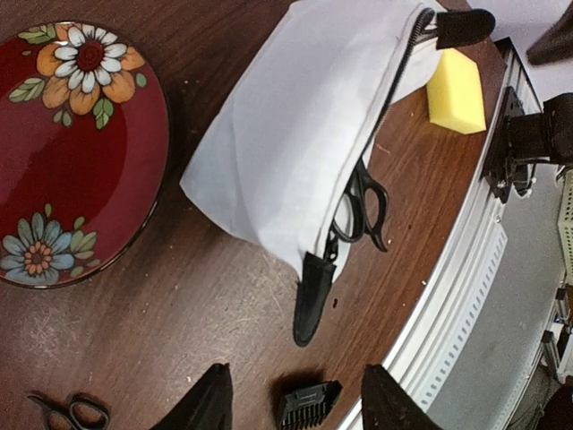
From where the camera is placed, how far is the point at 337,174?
0.106 metres

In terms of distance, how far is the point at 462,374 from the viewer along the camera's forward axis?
12.94 inches

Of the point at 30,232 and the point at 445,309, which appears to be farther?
the point at 445,309

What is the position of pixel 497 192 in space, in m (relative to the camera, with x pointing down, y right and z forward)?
(-0.042, 0.265, 0.334)

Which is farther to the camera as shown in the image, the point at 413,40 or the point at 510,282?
the point at 510,282

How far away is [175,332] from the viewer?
17.8 centimetres

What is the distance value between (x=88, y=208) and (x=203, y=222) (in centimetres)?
7.3

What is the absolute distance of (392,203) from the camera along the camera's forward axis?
25.4cm

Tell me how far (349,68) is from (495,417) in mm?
661

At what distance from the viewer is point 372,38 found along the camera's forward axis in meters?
0.092

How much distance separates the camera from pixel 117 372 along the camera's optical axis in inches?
6.28

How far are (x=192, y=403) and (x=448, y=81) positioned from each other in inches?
12.47

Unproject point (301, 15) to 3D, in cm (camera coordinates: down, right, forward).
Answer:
(-9.6, 0.3, 11.6)

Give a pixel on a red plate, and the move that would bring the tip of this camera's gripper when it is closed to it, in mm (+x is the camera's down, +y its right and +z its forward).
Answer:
[81,152], offset (-94, -126, 49)

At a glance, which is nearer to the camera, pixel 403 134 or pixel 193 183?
pixel 193 183

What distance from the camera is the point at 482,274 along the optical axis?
33.1 cm

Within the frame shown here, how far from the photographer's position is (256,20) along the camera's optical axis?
7.56 inches

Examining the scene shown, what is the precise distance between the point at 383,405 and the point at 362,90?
10.0cm
